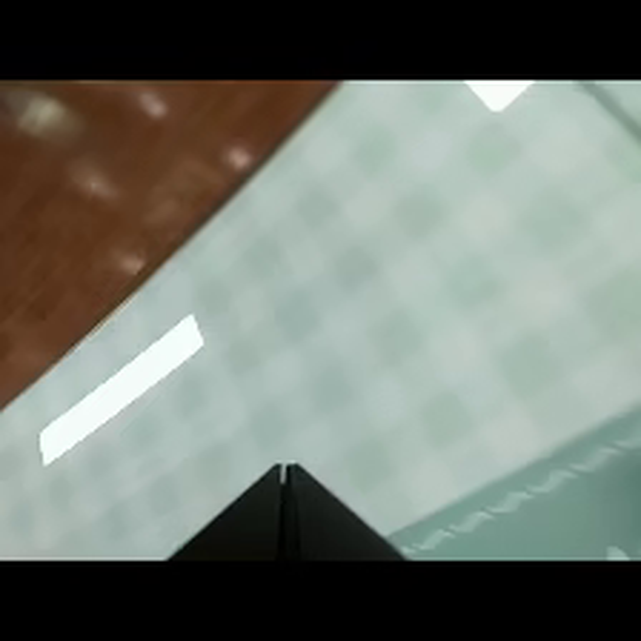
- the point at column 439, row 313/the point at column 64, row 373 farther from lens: The point at column 64, row 373.
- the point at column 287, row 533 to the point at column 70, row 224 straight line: 635 mm.
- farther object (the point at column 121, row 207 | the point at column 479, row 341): The point at column 121, row 207.
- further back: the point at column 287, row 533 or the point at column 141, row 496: The point at column 141, row 496.
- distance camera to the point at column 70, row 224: 733 mm.
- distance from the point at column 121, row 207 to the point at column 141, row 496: 319 mm.
